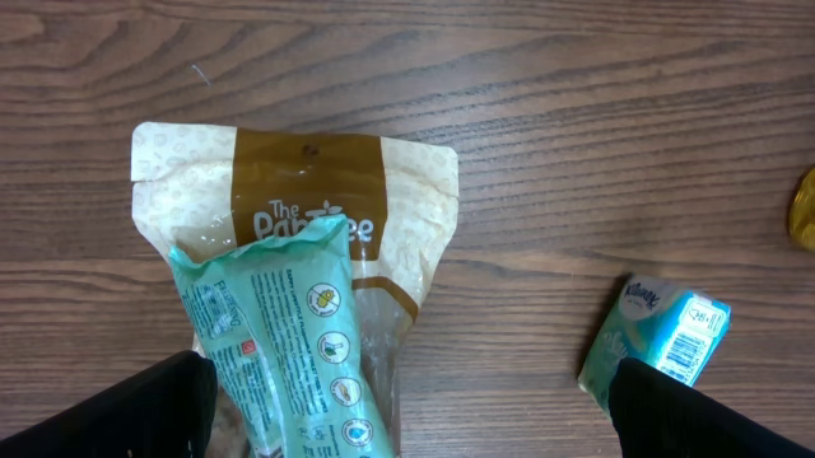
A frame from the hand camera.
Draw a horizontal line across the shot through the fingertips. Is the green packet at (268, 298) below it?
No.
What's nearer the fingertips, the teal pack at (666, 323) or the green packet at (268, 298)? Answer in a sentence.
Closest is the green packet.
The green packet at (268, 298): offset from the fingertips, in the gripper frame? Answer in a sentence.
Move 5.3 cm to the left, 2.1 cm down and 6.0 cm forward.
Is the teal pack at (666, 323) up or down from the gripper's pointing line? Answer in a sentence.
In the tool frame, pointing straight at the teal pack at (666, 323) requires the gripper to move down.
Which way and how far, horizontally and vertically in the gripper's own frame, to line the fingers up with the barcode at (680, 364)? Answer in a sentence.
To line the gripper up with the barcode at (680, 364) in its own frame, it should move 12.7 cm to the right and 6.8 cm down.
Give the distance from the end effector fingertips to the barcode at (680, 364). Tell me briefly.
16.2 cm.
